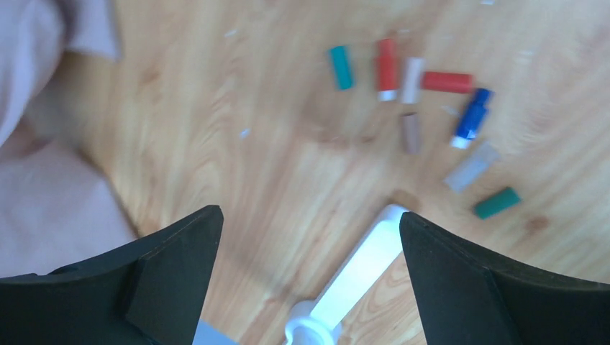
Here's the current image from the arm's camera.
To line up with the white bar at pixel (477, 163), the gripper must shift right.
From where the picture was taken, the white bar at pixel (477, 163) is about 22 cm away.
The forward distance from the fingertips along the tool axis to the blue-inked pen at pixel (475, 113) is 8 cm.
The blue-inked pen at pixel (475, 113) lies to the gripper's right.
